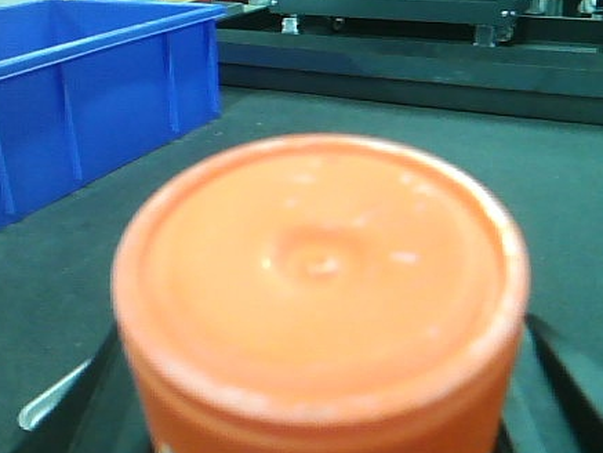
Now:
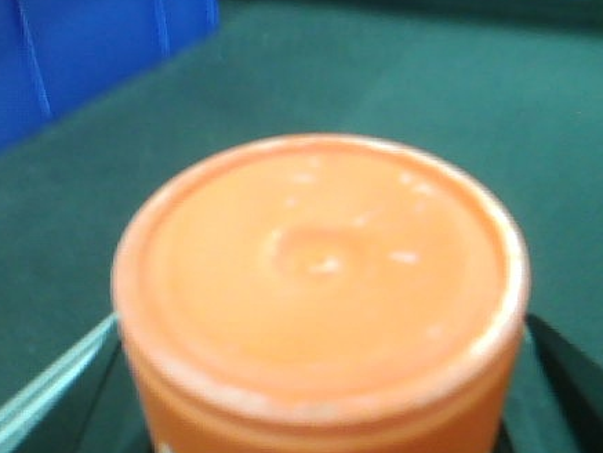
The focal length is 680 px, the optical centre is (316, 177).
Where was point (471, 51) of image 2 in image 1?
[432, 131]
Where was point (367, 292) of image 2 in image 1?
moved
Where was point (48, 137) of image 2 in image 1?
[80, 196]
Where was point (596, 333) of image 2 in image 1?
hidden
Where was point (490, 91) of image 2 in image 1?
hidden
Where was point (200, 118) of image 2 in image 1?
hidden
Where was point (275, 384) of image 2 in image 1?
moved
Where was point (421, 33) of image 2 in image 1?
[391, 117]
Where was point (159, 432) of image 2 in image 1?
on the gripper
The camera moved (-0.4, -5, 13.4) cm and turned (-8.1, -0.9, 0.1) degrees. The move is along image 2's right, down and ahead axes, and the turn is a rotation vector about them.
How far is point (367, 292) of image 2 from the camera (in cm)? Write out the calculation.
Same point in image 1: it moved, so can't triangulate
Depth ~ 7.5 cm
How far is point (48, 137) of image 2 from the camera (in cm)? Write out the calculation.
Same point in image 1: (80, 196)
Lens distortion: small
Without the rotation = (80, 196) rotated by (8.1, 0.9, -0.1) degrees = (90, 100)
Disparity in x = 90 - 48 = 42 px
Pixels from centre = 90 - 316 = -226 px
Depth = (focal length * move right - pixels from centre * move ahead) / disparity = (680 * (-0.4) - (-226) * 13.4) / 42 = (-272 - (-3028.4)) / 42 = 2756.4 / 42 = 65.6 cm
